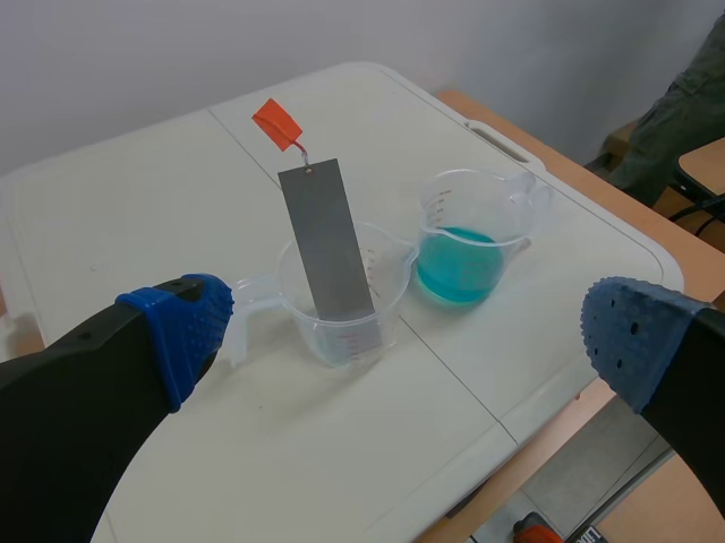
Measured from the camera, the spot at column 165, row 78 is 593 mm away.
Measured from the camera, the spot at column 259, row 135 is 574 mm away.
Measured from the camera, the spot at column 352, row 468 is 315 mm away.
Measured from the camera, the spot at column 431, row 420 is 340 mm away.
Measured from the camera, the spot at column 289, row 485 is 306 mm away.
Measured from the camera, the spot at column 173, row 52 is 575 mm away.
